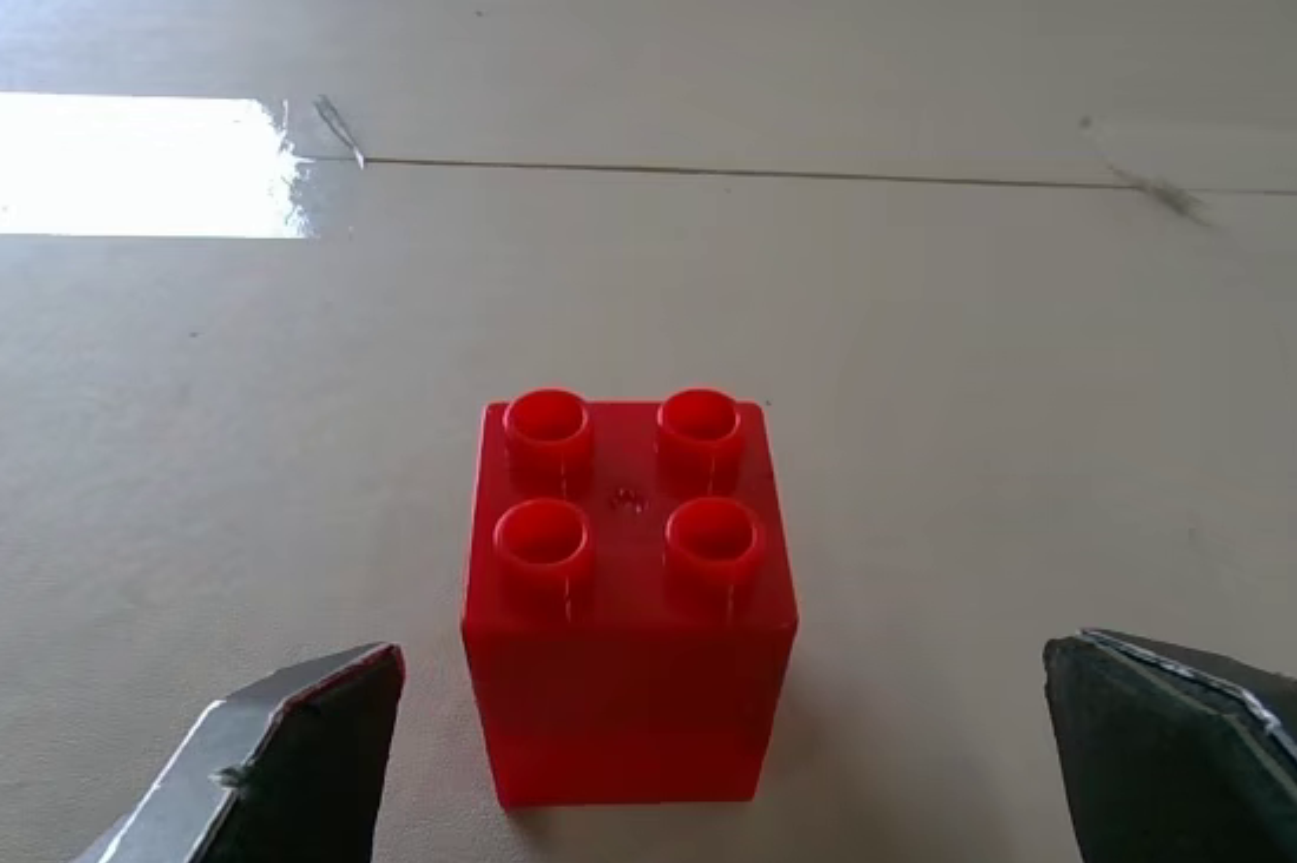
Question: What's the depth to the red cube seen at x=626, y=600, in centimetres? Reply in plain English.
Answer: Estimated at 10.0 cm.

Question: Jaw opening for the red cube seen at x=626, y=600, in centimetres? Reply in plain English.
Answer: Roughly 3.5 cm.

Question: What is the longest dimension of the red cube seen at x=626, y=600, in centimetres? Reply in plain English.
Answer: It's about 5.0 cm long.

